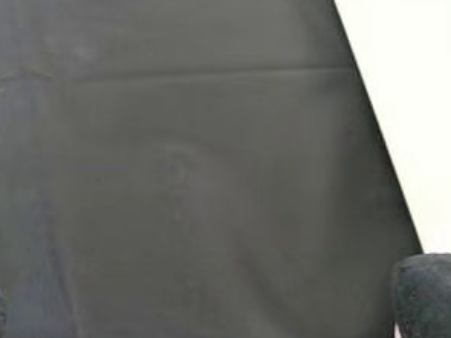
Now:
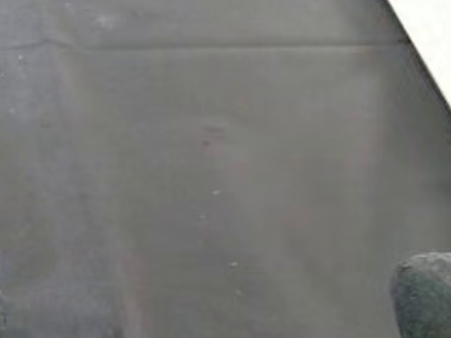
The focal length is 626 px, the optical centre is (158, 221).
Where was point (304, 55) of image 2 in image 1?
[274, 79]
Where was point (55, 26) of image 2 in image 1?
[35, 59]
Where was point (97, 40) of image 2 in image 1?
[74, 71]
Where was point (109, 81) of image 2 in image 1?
[83, 111]
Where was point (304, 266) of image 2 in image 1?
[261, 284]
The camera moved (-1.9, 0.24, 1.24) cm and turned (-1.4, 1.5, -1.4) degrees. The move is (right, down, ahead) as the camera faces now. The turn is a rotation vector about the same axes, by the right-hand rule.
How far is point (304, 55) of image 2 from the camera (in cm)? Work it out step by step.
Match in image 1: (274, 79)
Lens distortion: small
Corrected for the turn = (274, 79) rotated by (1.4, -1.5, 1.4) degrees = (261, 66)
Parallax in x = 261 - 304 = -43 px
Pixels from centre = 261 - 158 = 103 px
Depth = (focal length * move right - pixels from centre * move ahead) / parallax = (626 * (-1.9) - 103 * 1.24) / (-43) = (-1189.4 - 127.72) / (-43) = -1317.12 / (-43) = 30.6 cm
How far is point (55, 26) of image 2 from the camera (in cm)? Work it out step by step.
Match in image 1: (35, 59)
Lens distortion: small
Corrected for the turn = (35, 59) rotated by (1.4, -1.5, 1.4) degrees = (21, 38)
Parallax in x = 21 - 55 = -34 px
Pixels from centre = 21 - 158 = -137 px
Depth = (focal length * move right - pixels from centre * move ahead) / parallax = (626 * (-1.9) - (-137) * 1.24) / (-34) = (-1189.4 - (-169.88)) / (-34) = -1019.52 / (-34) = 30.0 cm
